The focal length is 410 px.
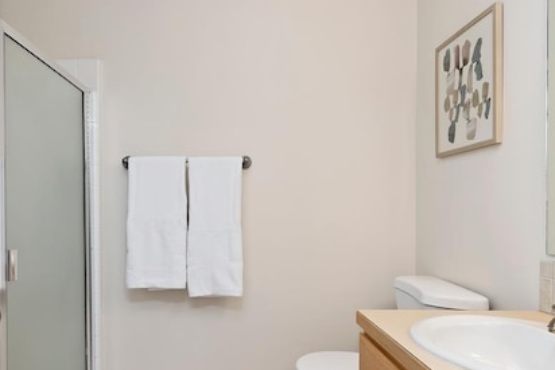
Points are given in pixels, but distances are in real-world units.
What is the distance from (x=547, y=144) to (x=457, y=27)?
2.40 feet

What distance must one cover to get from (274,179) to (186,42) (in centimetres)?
80

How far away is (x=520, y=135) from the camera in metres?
1.39

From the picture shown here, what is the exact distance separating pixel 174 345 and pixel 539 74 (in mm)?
1808

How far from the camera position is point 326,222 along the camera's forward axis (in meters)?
2.07

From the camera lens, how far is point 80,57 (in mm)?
1985

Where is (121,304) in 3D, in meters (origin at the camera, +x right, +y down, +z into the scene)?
(-0.77, 0.59, 1.95)

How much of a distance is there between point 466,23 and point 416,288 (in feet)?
3.40

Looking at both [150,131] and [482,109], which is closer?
[482,109]

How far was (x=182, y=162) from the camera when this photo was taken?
1943 millimetres

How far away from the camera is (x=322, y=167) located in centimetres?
209

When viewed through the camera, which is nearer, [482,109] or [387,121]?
[482,109]

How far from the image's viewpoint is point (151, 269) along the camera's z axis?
1.89m

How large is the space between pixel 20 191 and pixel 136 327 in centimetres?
97

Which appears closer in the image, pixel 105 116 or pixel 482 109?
pixel 482 109

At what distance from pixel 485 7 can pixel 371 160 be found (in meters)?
0.78

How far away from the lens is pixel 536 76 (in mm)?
1332

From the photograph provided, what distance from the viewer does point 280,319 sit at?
2033 millimetres

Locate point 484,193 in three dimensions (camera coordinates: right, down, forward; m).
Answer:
(0.73, 0.03, 1.57)

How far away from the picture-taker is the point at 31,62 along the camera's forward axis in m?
1.37

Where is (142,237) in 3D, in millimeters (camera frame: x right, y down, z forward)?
(-645, 250, 1898)
